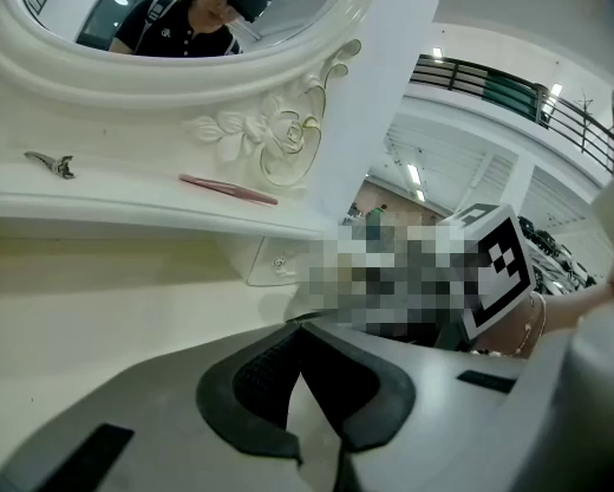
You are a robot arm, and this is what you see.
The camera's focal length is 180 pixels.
**Question:** Roughly how far is pixel (139, 151) from pixel (216, 198) in the actual scene (inches)? No need to be exact.
**Answer:** Approximately 4 in.

**Question:** Measure how far pixel (147, 330) and pixel (207, 243) are from each other. Give it in inches. No need to be exact.
**Answer:** Approximately 6 in.

**Question:** please estimate depth for pixel (361, 356)
Give it in inches. No need to be exact.
**Answer:** Approximately 3 in.

